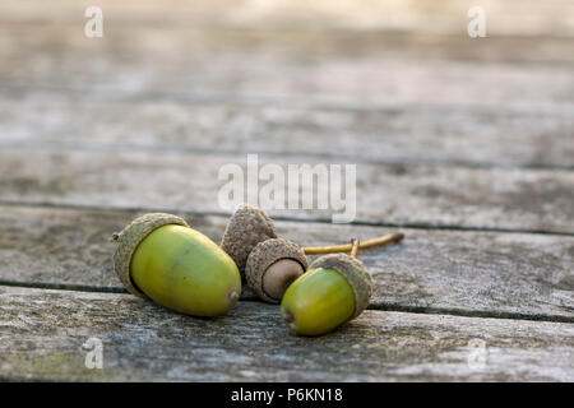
Does a 30 mm opening suffice to grasp the acorn at pixel (176, 267) across its width? Reply YES or NO.
YES
Measure the acorn at pixel (176, 267) for me, longest side.
approximately 29 mm
The acorn at pixel (176, 267) from the acorn stem at pixel (361, 245), distance?
approximately 58 mm
How wide is the acorn stem at pixel (361, 245) from the gripper's point of view?
approximately 2 mm
